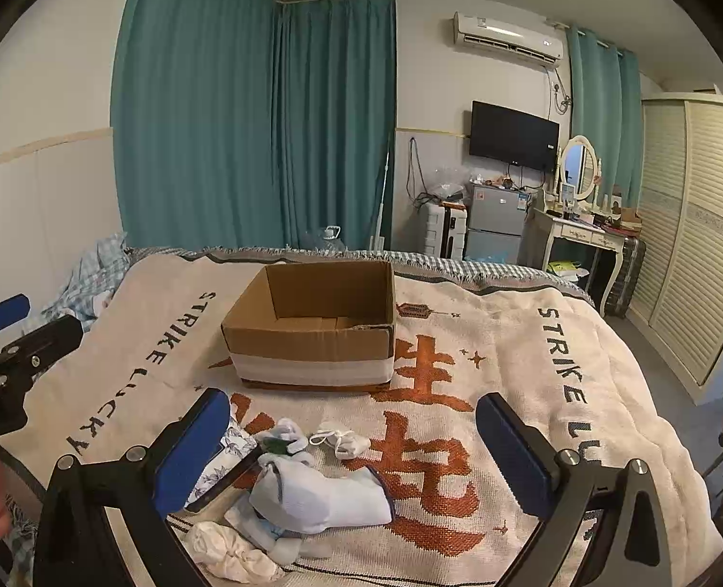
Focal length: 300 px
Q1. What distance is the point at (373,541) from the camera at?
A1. Approximately 19.8 cm.

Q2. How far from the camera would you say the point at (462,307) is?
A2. Approximately 55.6 cm.

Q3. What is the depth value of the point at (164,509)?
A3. Approximately 4.8 cm.

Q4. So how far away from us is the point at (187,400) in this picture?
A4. Approximately 35.4 cm.

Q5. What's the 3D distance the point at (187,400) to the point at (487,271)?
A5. Approximately 70.5 cm.

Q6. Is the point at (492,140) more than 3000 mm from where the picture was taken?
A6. No.

